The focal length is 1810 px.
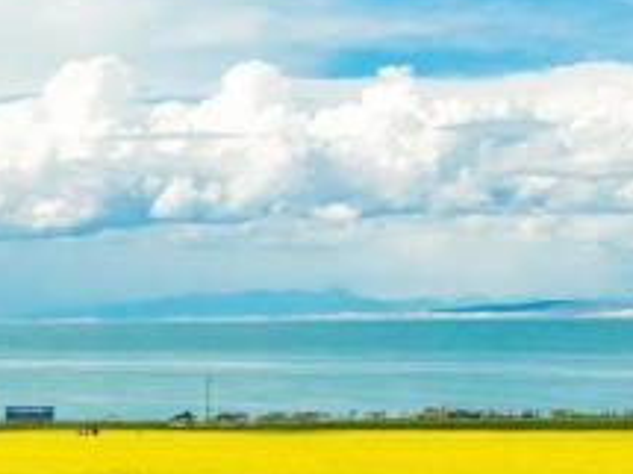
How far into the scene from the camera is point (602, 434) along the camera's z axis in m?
79.6

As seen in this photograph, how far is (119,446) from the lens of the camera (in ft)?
231

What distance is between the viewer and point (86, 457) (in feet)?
205

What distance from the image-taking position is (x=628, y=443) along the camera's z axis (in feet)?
239

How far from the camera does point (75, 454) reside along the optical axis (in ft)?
210

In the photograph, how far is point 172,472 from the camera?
56198 millimetres

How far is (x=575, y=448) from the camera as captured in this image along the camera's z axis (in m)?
68.5

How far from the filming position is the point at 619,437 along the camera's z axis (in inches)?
3047

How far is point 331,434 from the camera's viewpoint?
80938 mm
